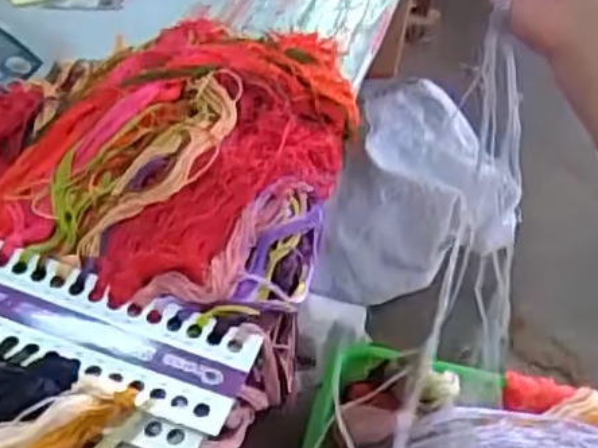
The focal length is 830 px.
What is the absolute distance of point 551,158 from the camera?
1.595m

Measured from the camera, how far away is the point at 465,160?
4.050 ft

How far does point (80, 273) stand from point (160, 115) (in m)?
0.155

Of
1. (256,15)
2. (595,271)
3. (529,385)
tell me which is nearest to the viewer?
(256,15)

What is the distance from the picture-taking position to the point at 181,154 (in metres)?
0.601

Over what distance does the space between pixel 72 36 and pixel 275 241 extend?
383 mm

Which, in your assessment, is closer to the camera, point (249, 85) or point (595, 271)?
point (249, 85)

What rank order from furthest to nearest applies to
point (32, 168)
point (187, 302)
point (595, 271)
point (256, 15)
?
point (595, 271) > point (256, 15) > point (32, 168) > point (187, 302)

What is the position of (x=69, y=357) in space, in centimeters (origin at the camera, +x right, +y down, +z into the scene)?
(-13.4, 7.8, 47.8)

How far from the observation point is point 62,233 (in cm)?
55.0

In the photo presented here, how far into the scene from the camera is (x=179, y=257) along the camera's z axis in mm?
543

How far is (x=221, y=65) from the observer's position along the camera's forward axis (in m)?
0.675

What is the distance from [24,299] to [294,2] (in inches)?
19.62

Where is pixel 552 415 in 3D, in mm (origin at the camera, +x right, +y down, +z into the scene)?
(332, 251, 1106)

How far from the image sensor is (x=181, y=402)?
0.466 meters

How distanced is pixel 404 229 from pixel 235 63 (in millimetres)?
596

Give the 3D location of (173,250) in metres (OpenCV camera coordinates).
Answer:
(-0.083, 0.018, 0.544)

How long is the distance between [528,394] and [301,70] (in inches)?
24.65

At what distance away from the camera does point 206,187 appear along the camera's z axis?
58.2cm

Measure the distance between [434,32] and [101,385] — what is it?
1.755 meters

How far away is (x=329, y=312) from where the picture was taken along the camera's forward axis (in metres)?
1.205

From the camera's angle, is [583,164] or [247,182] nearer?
[247,182]

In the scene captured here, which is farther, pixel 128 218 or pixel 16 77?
pixel 16 77
